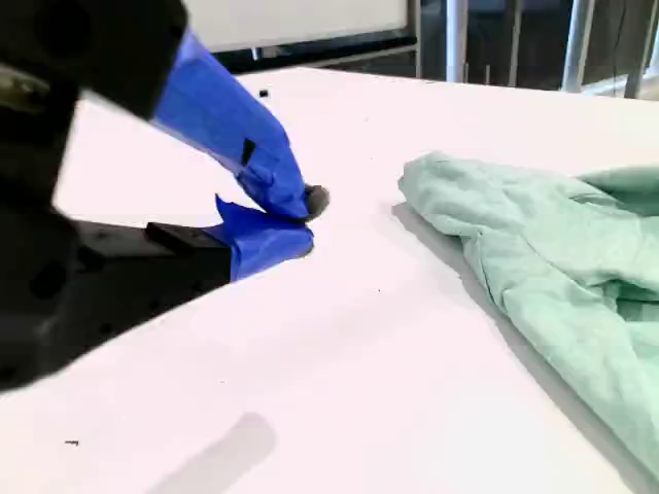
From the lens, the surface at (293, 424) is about 65 mm away.
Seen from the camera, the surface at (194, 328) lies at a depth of 85 mm.
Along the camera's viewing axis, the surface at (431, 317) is 81 mm out.
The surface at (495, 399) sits 66 mm from the camera.
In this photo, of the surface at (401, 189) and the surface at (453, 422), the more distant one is the surface at (401, 189).
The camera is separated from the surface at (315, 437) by 63 mm.
